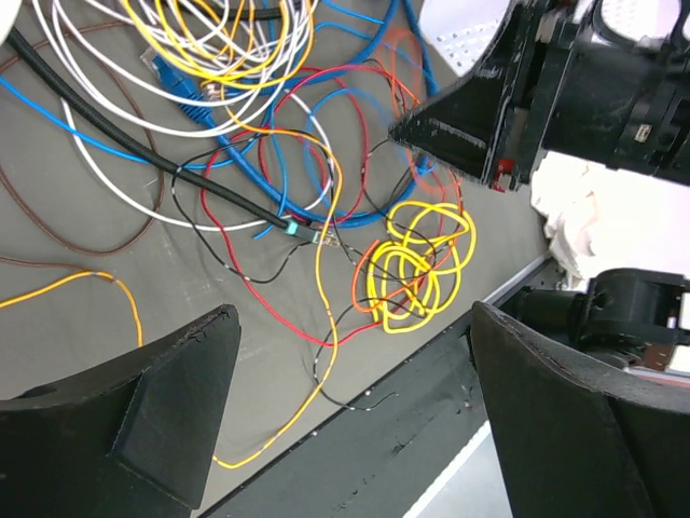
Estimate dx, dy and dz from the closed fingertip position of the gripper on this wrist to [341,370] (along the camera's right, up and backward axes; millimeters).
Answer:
(-8, -62, -160)

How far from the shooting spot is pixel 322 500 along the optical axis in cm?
29.4

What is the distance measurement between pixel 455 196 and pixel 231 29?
0.239 m

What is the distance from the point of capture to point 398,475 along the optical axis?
1.121 ft

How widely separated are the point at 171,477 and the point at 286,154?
0.218 m

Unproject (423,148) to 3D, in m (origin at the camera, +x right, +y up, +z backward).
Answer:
(0.048, 0.074, -0.279)

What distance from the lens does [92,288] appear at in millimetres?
207

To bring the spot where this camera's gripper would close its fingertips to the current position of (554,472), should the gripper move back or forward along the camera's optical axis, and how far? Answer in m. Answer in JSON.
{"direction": "back", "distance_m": 0.063}

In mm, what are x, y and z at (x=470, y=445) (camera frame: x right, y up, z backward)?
(117, -180, -407)

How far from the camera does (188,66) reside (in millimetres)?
219

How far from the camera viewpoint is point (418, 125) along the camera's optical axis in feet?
0.888

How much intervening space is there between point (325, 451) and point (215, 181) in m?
0.198

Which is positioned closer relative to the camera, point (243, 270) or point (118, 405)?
point (118, 405)

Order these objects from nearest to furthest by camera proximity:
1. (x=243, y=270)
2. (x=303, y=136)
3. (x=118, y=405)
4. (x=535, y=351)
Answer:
1. (x=118, y=405)
2. (x=535, y=351)
3. (x=243, y=270)
4. (x=303, y=136)

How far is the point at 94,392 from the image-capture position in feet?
0.243

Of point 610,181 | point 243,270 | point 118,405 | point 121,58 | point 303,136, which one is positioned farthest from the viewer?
point 610,181

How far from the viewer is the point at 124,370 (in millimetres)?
88

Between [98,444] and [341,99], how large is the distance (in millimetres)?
284

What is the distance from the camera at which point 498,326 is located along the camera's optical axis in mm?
121

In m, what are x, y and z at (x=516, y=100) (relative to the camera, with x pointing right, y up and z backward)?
(0.085, 0.081, -0.214)

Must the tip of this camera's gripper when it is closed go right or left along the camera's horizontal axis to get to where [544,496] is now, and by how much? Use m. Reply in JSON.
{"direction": "right", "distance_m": 0.042}

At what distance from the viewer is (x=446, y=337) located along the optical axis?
39.0 centimetres

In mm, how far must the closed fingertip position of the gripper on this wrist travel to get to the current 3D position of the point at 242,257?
130

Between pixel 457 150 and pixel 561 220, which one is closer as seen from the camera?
pixel 457 150

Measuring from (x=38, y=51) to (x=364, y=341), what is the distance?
258 millimetres

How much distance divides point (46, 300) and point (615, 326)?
1.306 ft

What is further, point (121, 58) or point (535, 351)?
point (121, 58)
